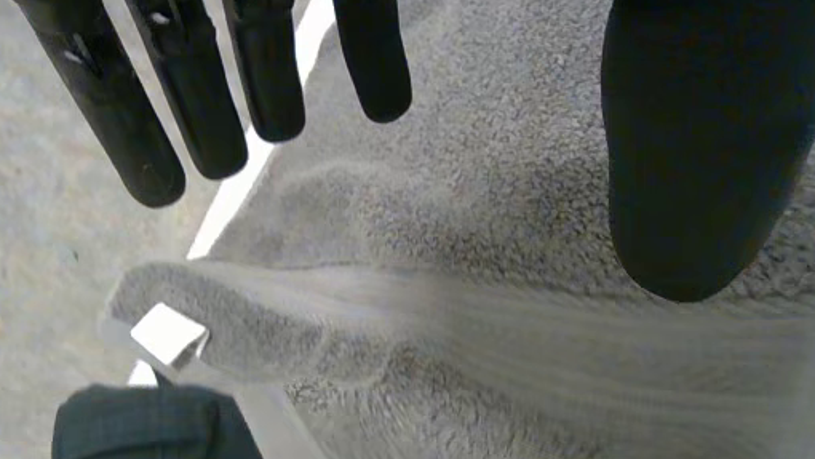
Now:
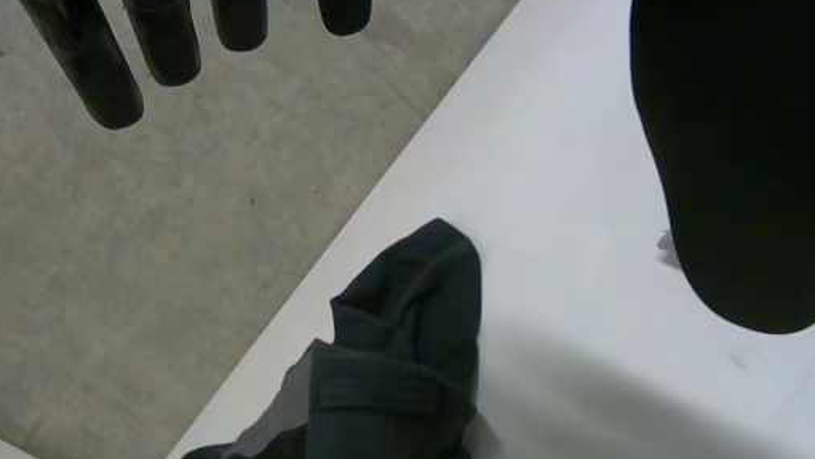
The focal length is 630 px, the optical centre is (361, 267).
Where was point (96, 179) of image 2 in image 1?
out of view
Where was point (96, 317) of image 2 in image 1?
out of view
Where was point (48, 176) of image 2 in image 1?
out of view
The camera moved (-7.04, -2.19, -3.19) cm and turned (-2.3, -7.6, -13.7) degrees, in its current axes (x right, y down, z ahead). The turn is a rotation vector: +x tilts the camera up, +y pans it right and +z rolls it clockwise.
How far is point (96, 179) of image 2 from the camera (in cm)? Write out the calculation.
Match in image 1: out of view, so can't triangulate
Depth by eye ≈ 63.9 cm
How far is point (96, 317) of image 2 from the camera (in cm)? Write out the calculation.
Match in image 1: out of view, so can't triangulate
Depth by eye ≈ 66.7 cm
